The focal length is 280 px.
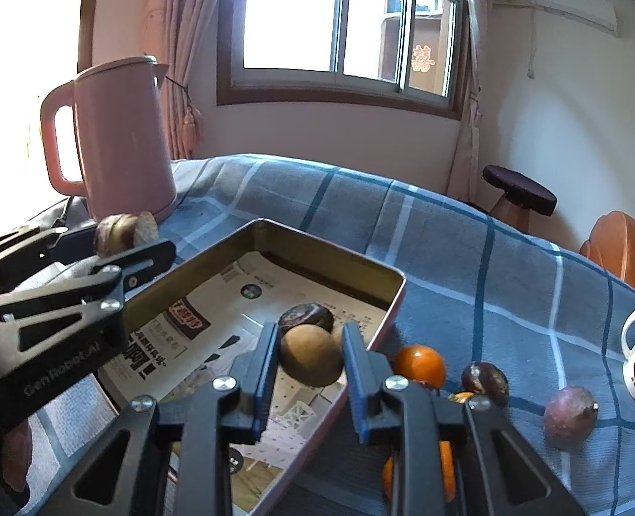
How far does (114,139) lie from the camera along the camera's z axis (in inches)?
9.68

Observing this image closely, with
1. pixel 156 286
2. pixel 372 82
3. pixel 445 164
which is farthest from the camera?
pixel 445 164

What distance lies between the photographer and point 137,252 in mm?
111

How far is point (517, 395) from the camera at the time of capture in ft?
0.518

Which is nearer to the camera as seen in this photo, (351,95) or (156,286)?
(156,286)

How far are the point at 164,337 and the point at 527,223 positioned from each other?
2190 mm

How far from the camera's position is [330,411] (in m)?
0.116

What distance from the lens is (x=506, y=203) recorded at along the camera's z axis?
1.594 meters

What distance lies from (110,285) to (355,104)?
146.2 centimetres

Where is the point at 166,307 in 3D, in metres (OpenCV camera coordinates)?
(-0.119, 0.039, 0.194)

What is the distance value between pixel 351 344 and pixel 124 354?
16.6cm

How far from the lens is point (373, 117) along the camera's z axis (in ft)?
4.542

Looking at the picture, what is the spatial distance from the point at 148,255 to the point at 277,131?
3.792 feet

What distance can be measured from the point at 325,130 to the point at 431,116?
3.054 ft

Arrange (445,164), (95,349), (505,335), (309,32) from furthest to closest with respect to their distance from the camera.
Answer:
(445,164)
(309,32)
(505,335)
(95,349)

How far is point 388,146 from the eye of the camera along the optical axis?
1564 millimetres

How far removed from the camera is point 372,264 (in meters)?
0.217

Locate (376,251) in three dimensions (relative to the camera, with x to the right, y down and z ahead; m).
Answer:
(0.064, -0.007, 0.292)

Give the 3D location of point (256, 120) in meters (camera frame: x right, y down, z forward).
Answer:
(-0.252, -0.580, 1.044)

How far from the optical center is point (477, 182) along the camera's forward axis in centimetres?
210.8

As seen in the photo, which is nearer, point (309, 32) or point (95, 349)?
point (95, 349)

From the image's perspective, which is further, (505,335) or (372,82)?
(372,82)

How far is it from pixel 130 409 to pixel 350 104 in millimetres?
1474
